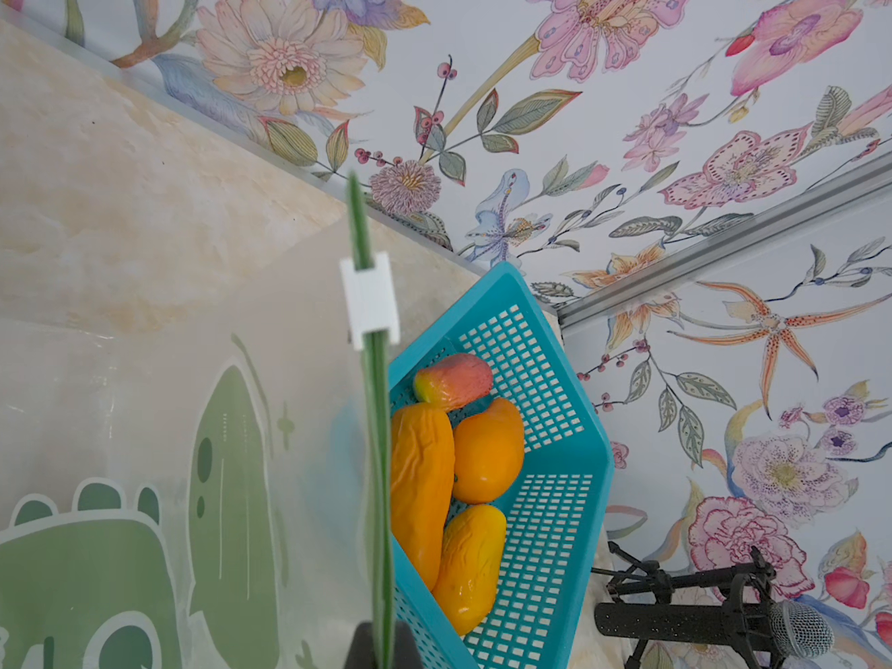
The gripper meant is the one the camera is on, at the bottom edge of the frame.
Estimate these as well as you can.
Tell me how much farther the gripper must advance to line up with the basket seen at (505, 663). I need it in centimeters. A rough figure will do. 18 cm
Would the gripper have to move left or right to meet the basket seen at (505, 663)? Right
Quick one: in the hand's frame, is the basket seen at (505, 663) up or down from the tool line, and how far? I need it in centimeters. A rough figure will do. 27 cm down
